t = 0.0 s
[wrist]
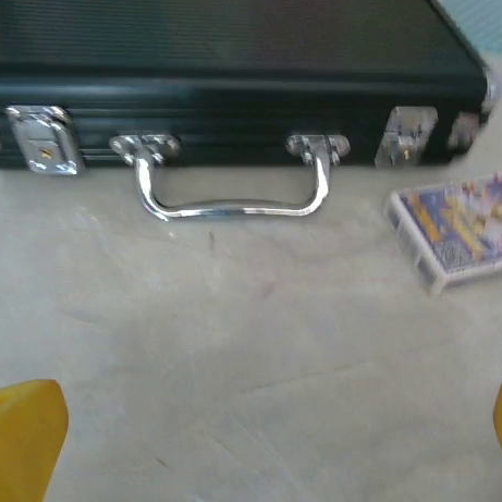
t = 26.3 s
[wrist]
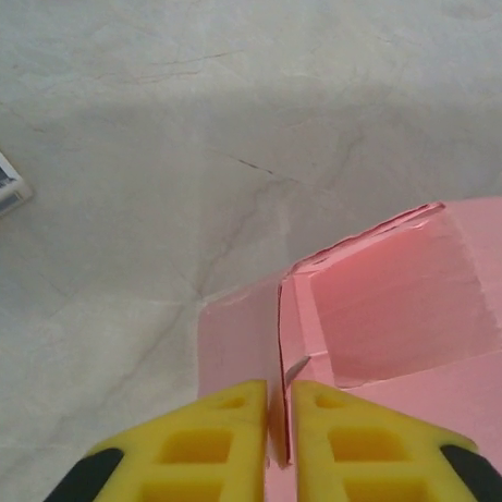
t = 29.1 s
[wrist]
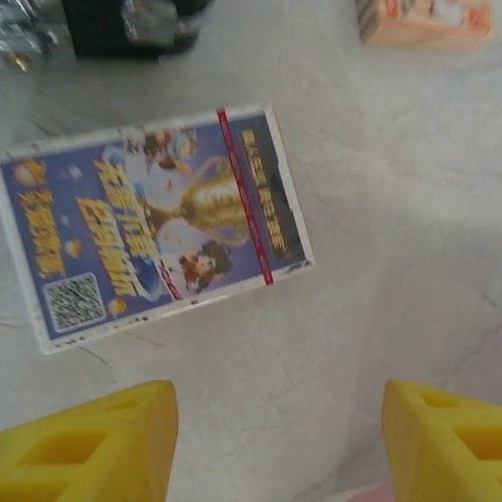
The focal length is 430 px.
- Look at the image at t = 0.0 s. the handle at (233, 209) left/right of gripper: Left.
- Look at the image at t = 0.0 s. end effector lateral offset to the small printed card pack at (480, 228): Right by 108 millimetres.
